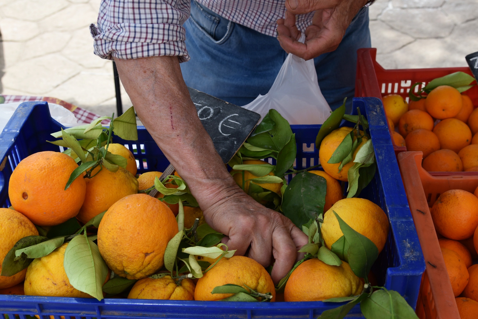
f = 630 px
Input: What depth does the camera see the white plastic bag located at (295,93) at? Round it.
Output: That's 99cm.
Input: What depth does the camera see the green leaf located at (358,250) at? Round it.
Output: That's 64cm.
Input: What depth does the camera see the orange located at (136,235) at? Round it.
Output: That's 68cm.
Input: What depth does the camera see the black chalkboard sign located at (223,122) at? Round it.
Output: That's 87cm.
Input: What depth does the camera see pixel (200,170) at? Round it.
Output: That's 78cm.
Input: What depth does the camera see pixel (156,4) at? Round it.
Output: That's 76cm.
